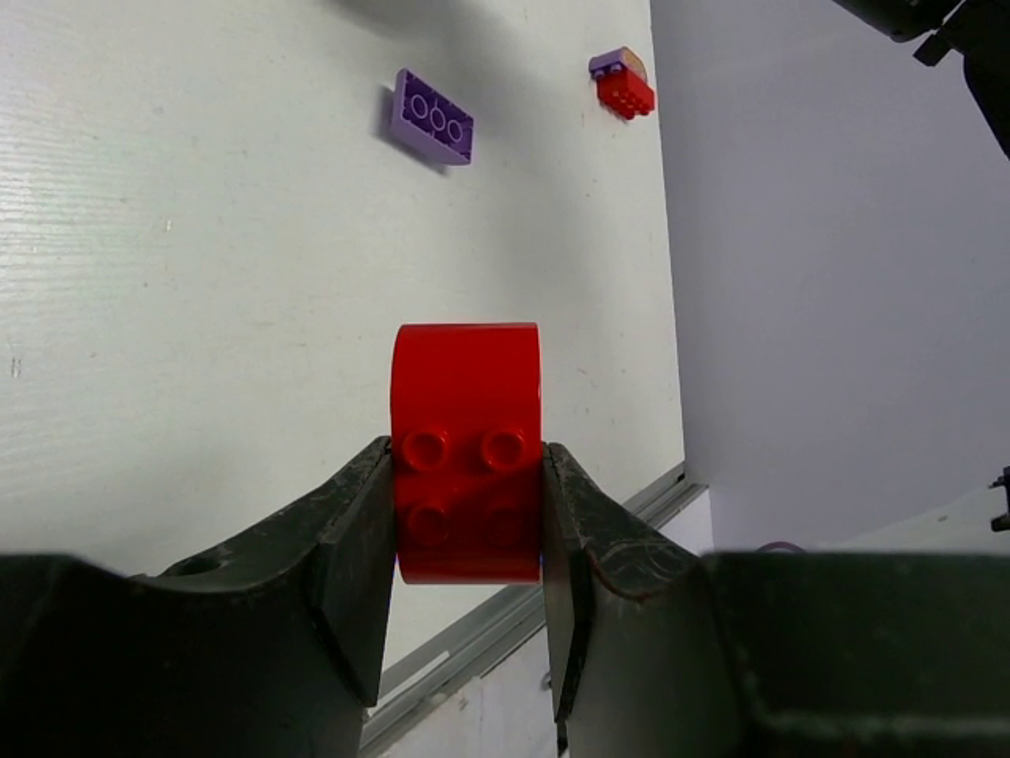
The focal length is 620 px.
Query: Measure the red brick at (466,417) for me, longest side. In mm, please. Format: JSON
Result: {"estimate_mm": 59}
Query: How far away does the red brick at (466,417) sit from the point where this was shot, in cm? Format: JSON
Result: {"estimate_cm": 13.2}
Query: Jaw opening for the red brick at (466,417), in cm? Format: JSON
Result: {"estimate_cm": 3.2}
